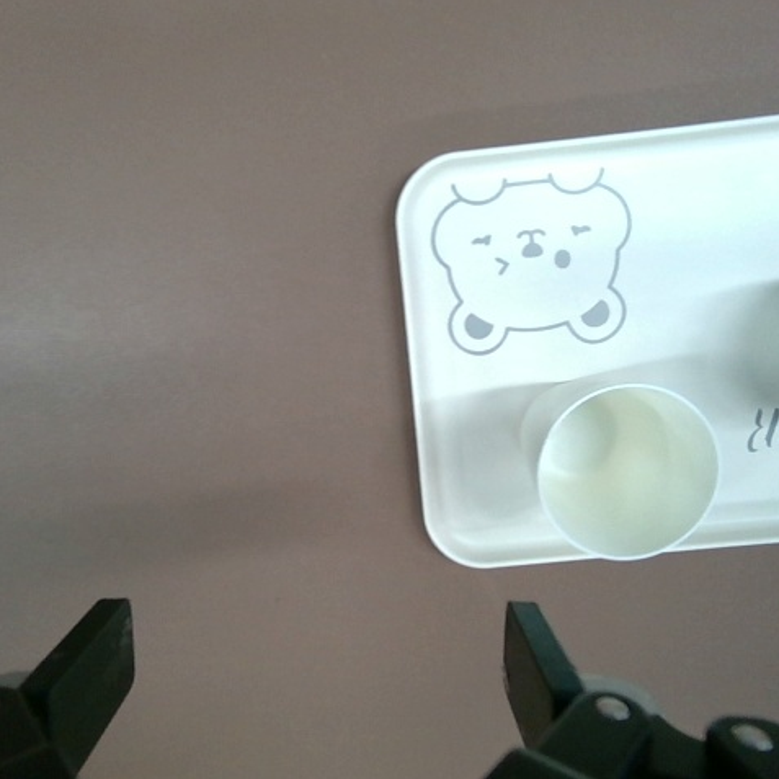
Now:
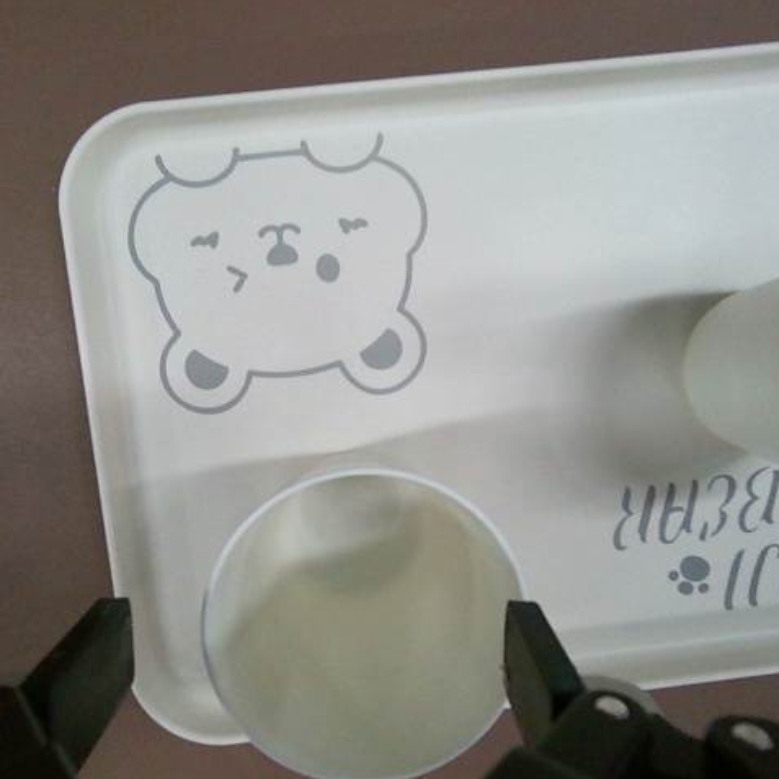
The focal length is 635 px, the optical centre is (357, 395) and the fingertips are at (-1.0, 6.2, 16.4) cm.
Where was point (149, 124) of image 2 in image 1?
[450, 165]
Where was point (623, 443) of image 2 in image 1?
[759, 379]
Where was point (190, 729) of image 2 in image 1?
[461, 556]
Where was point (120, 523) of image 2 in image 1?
[423, 425]
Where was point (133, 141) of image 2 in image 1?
[438, 175]
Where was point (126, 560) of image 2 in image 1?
[427, 449]
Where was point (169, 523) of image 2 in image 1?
[451, 426]
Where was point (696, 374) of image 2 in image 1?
out of view
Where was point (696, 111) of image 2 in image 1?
out of view
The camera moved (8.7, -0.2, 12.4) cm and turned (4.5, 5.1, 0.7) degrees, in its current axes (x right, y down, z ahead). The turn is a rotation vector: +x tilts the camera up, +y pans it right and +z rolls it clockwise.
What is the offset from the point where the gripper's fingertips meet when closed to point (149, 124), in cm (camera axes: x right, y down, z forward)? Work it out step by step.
In image 1: (450, 165)
Lens distortion: small
Corrected for the turn = (450, 165) rotated by (-4.5, -5.1, -0.7) degrees = (389, 221)
Shift in x = 389 - 149 = 240 px
Pixels from centre = 389 - 357 = 32 px
Depth = (focal length * move right - pixels from centre * move ahead) / shift = (635 * 8.7 - 32 * 12.4) / 240 = (5524.5 - 396.8) / 240 = 5127.7 / 240 = 21.4 cm
Right of the camera: about -7.1 cm
Down from the camera: about -9.2 cm
From the fingertips = (right, down, depth) - fingertips = (-7.1, -9.2, 21.4) - (-1.0, 6.2, 16.4) = (-6.1, -15.4, 5.0) cm
Between the fingers? no
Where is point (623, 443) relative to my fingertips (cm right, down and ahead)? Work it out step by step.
In image 1: (759, 379)
Lens distortion: small
Corrected for the turn = (759, 379) rotated by (-4.5, -5.1, -0.7) degrees = (684, 424)
Shift in x = 684 - 623 = 61 px
Pixels from centre = 684 - 357 = 327 px
Depth = (focal length * move right - pixels from centre * move ahead) / shift = (635 * 8.7 - 327 * 12.4) / 61 = (5524.5 - 4054.8) / 61 = 1469.7 / 61 = 24.1 cm
Right of the camera = (x - centre x) * depth / focal length = (623 - 357) * 24.1 / 635 = 10.1 cm
Down from the camera = (y - centre y) * depth / focal length = (443 - 395) * 24.1 / 635 = 1.8 cm
From the fingertips = (right, down, depth) - fingertips = (10.1, 1.8, 24.1) - (-1.0, 6.2, 16.4) = (11.1, -4.4, 7.7) cm
Between the fingers? no
